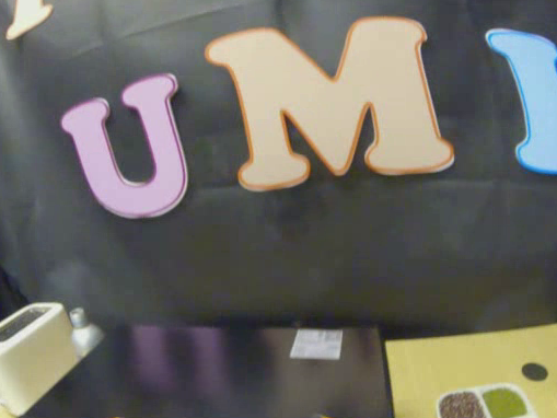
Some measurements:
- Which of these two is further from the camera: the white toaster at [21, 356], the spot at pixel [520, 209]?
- The spot at pixel [520, 209]
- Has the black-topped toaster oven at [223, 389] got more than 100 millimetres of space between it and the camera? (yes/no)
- Yes
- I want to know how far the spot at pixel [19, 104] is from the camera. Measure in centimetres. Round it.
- 65 centimetres
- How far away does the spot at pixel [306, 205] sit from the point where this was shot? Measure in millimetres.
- 595 millimetres
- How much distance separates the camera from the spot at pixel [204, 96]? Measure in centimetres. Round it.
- 57 centimetres
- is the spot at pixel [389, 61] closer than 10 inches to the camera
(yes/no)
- No
